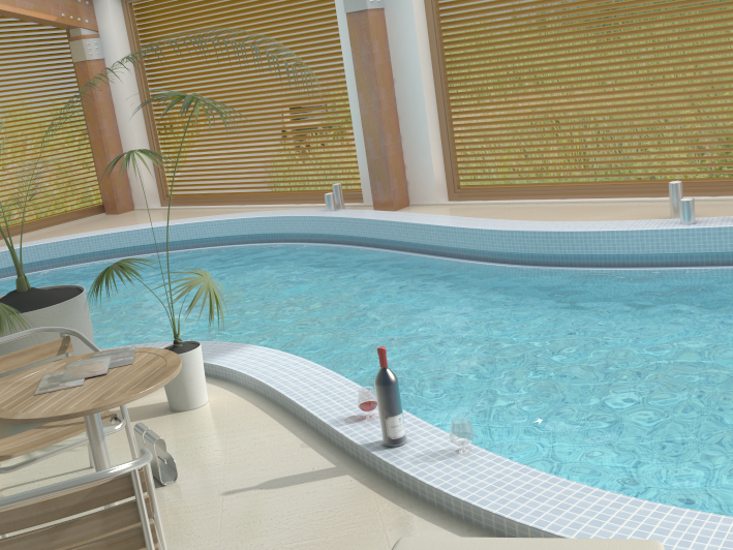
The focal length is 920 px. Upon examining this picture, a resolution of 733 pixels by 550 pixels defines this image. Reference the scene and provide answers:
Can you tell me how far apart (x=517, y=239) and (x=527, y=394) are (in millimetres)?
2998

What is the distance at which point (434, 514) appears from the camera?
3.47 m

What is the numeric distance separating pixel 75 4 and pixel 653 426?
35.3 feet

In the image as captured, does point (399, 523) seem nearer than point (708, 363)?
Yes

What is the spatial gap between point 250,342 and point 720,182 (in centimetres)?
466

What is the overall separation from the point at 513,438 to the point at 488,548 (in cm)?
230

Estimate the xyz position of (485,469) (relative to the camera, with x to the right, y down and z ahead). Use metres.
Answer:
(0.47, 0.76, 3.59)

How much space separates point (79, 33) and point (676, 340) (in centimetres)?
1001

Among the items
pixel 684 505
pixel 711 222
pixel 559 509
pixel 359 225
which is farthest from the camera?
pixel 359 225

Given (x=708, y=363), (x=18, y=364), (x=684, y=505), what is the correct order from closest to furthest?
(x=684, y=505)
(x=18, y=364)
(x=708, y=363)

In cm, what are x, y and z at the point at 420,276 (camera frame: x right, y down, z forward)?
(48, 1, 822)

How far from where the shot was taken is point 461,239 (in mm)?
8479

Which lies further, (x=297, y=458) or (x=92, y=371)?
(x=297, y=458)

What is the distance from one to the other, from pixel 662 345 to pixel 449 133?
5.05 meters

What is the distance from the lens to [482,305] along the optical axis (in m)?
7.04

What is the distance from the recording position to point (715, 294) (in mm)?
6476

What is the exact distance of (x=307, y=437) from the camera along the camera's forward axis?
14.3 ft

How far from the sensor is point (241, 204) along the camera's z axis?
1248 cm

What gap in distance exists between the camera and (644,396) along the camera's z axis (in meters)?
4.90

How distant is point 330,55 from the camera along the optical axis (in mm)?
11214

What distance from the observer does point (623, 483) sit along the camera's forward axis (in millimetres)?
4016

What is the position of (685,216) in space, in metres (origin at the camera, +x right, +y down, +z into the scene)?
(2.53, -0.46, 7.21)

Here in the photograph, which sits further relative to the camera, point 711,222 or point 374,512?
point 711,222
